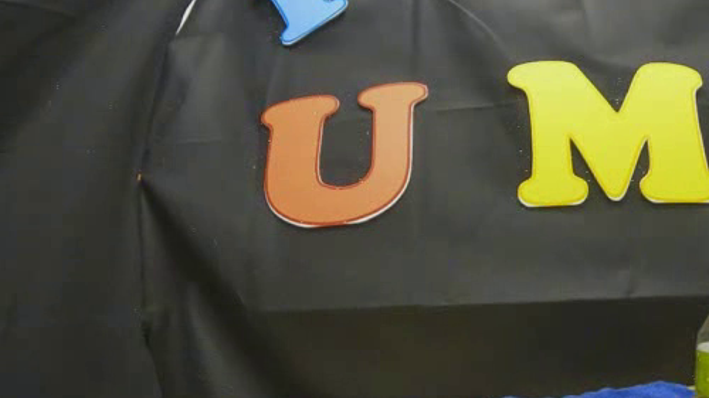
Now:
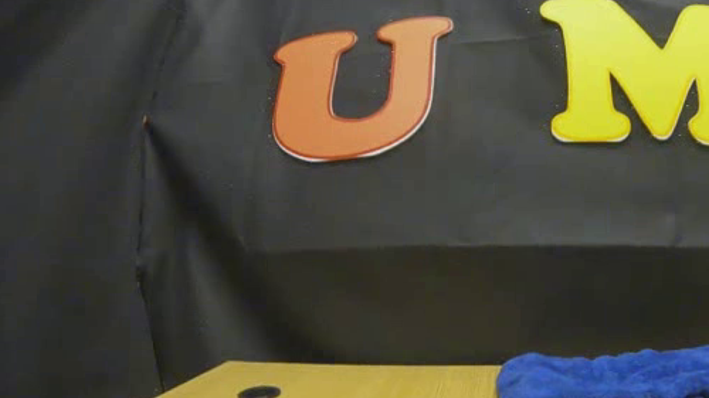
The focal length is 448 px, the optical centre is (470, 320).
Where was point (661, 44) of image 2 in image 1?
[616, 107]
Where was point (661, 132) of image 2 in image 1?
[615, 193]
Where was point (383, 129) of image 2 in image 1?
[368, 197]
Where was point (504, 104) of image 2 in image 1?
[475, 171]
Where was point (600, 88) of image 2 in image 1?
[561, 154]
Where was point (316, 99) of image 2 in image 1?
[304, 166]
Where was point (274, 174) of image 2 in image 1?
[269, 238]
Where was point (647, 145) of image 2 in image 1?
[603, 206]
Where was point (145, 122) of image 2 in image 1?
[139, 179]
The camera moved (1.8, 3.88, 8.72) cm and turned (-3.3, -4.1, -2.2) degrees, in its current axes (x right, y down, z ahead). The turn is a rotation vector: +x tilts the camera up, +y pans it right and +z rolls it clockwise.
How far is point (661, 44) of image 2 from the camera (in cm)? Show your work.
Same point in image 1: (616, 107)
Lens distortion: too large to triangulate
Depth ≈ 46.9 cm
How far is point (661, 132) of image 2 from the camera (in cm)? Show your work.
Same point in image 1: (615, 193)
Lens distortion: too large to triangulate
Depth ≈ 49.2 cm
